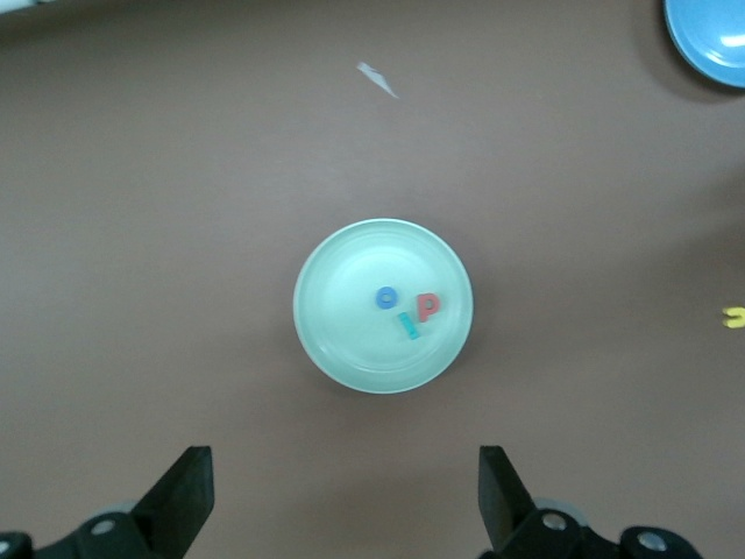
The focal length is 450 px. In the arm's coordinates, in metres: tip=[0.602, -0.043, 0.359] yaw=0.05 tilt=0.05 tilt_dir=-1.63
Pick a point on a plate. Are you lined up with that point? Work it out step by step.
Plate: pixel (384, 297)
Spot straight below the gripper: (369, 294)
Gap right in the image ≈ 0.018 m
Gap up in the image ≈ -0.004 m
Image right, in the arm's axes = (cos(yaw), sin(yaw)) = (cos(0.05), sin(0.05)) = (0.999, 0.050)
Image up, in the arm's axes = (-sin(yaw), cos(yaw)) = (-0.050, 0.999)
Move = gap right · image right + gap up · image up = 0.018 · (0.999, 0.050) + (-0.004) · (-0.050, 0.999) = (0.018, -0.003) m
Goal = tip + move = (0.602, -0.043) + (0.018, -0.003) = (0.620, -0.046) m
Length of the move = √(0.018² + (-0.003)²) = 0.018 m
Lined up (within 0.02 m)? 0.018 < 0.02, so yes
